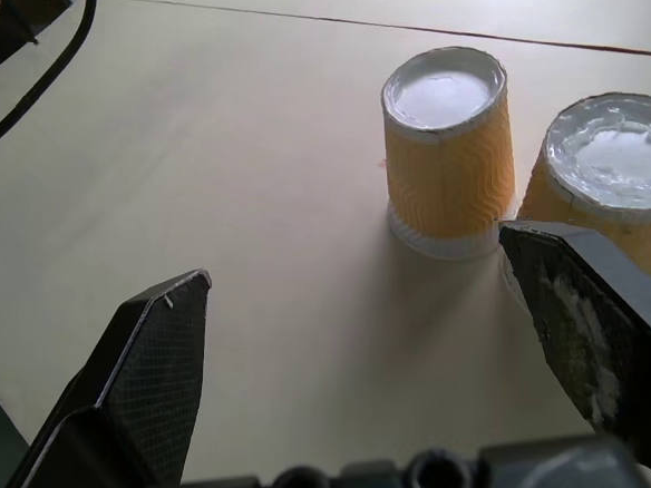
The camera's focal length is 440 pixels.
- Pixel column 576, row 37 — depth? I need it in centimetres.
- 30.2 cm
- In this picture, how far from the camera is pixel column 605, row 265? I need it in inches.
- 2.8 in
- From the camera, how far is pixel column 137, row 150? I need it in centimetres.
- 35.7 cm
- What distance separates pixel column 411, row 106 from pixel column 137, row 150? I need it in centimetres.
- 25.8 cm
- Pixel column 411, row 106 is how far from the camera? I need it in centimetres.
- 18.7 cm
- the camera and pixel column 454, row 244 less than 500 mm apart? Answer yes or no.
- Yes
